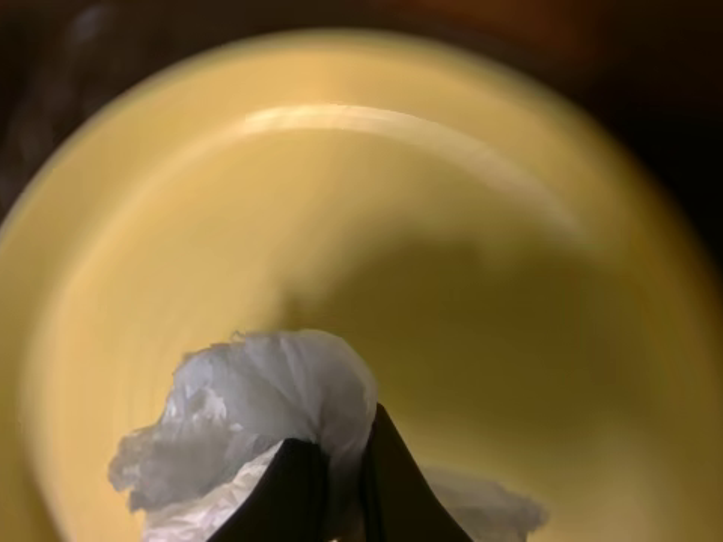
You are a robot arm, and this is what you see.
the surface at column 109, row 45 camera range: 149 millimeters
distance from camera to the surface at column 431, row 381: 124 millimeters
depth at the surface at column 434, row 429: 123 millimeters
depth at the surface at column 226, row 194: 127 millimeters
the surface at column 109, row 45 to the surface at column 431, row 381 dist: 141 millimeters
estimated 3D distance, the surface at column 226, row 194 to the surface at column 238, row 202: 4 millimeters
